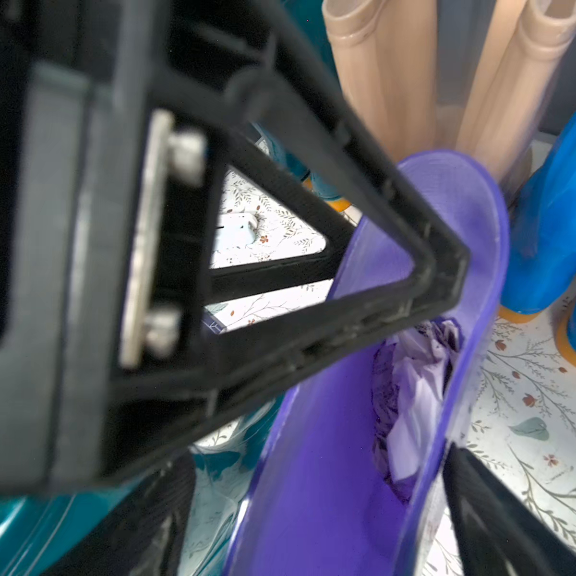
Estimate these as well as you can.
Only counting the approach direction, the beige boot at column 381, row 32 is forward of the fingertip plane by 22 cm.
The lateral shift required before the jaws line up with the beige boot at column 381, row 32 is 4 cm right.
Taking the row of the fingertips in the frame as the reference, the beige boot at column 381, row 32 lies above it.
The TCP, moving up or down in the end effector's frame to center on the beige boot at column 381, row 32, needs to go 13 cm up.
